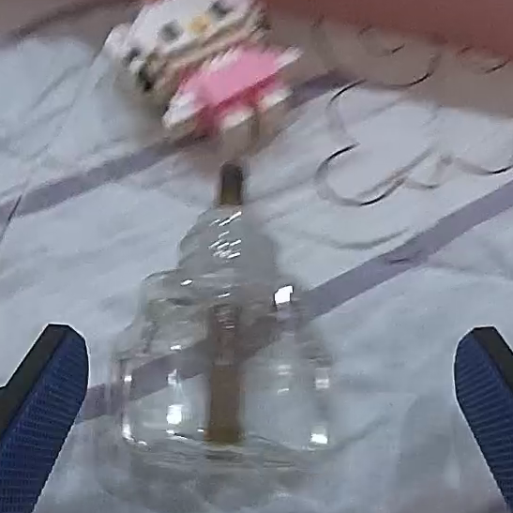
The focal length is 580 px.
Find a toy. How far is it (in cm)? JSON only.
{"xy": [192, 49], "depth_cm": 15.2}
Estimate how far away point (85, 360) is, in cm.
11.7
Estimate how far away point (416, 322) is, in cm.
13.5
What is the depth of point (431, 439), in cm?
12.0
